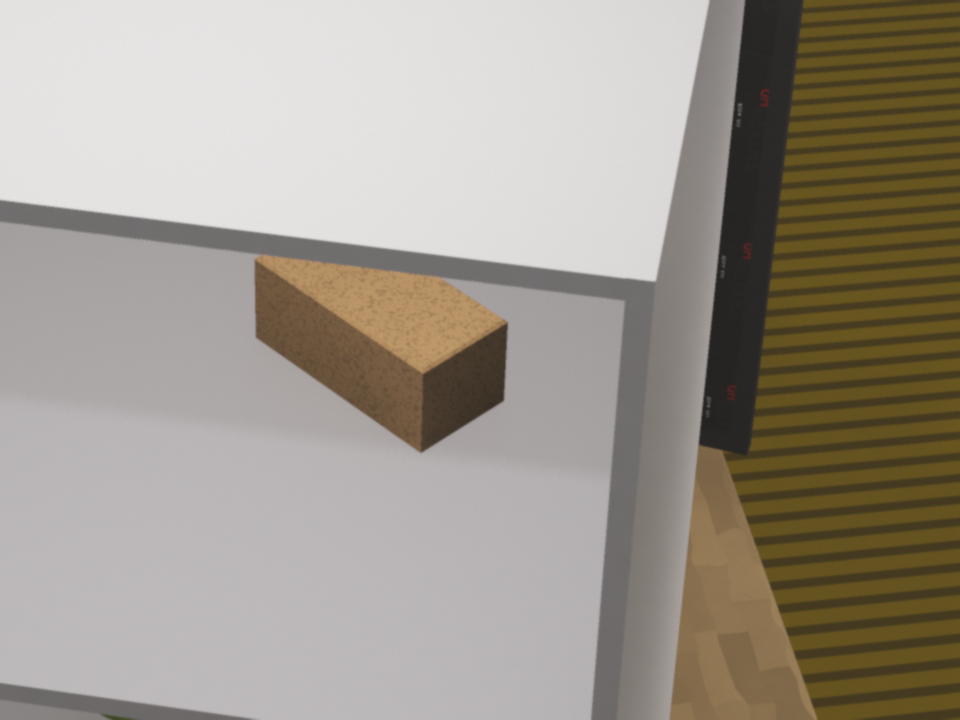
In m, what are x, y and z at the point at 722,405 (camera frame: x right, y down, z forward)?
(0.112, 0.021, 1.426)

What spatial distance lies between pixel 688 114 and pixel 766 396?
238.0 cm

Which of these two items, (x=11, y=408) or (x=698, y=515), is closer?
(x=11, y=408)

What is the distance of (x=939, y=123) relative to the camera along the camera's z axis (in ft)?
11.048

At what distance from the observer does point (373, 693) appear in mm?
692

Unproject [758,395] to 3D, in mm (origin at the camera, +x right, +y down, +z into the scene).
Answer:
(272, 35, 3003)

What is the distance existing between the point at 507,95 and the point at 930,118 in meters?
2.790

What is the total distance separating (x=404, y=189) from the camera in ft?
1.998

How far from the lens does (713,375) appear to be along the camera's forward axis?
1416 millimetres

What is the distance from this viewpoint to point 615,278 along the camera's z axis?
59.0cm

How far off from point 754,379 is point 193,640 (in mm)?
736

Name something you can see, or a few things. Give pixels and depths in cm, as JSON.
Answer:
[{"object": "box", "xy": [385, 343], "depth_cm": 74.4}]

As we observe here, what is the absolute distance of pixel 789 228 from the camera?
10.539 ft

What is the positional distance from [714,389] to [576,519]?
689 mm

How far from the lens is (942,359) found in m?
3.055

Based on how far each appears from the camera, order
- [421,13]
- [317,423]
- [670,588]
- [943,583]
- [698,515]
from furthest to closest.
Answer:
[943,583], [698,515], [670,588], [317,423], [421,13]

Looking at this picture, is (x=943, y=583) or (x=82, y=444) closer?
(x=82, y=444)

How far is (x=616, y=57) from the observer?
25.47 inches
